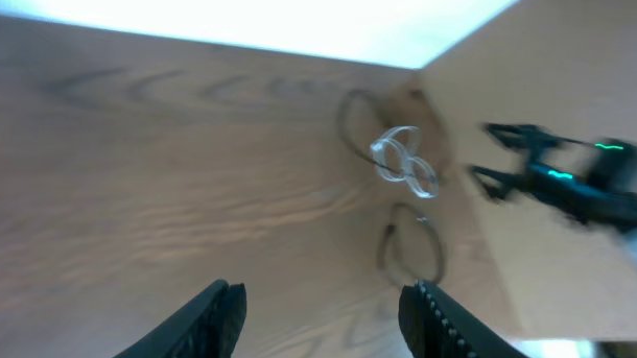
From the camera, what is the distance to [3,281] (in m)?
0.347

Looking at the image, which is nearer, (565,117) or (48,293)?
(48,293)

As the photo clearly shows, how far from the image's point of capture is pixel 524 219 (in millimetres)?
865

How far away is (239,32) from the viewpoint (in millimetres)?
608

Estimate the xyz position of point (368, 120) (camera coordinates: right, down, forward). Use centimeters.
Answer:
(11.7, -13.8, 80.1)

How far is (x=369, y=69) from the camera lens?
880mm

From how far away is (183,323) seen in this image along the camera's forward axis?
69mm

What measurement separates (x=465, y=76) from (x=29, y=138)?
94.1 cm

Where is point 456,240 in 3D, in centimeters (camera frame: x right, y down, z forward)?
(35.0, 15.5, 84.9)

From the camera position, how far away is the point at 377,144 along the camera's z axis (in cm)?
79.0

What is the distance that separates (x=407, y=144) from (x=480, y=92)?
256 millimetres

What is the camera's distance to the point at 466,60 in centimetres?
92.0

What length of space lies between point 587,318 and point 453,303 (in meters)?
0.980

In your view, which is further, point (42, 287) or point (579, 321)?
point (579, 321)

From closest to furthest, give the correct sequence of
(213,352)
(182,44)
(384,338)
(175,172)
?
(213,352), (175,172), (182,44), (384,338)

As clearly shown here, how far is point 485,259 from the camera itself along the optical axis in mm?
899

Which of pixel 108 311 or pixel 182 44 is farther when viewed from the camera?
pixel 182 44

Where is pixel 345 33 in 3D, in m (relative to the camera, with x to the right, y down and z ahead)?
(0.057, -0.311, 0.724)

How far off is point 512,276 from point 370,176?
52.1 centimetres

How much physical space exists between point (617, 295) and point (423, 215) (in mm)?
458

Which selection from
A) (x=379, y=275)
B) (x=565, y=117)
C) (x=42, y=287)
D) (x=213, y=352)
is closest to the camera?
(x=213, y=352)

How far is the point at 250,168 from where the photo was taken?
565 millimetres

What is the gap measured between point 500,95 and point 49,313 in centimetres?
97.7
